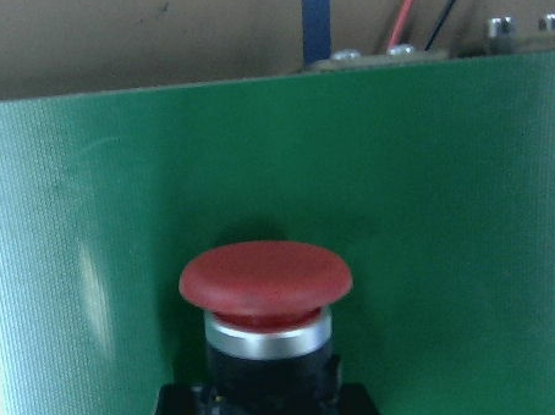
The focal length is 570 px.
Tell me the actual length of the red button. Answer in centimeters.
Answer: 4.1 cm
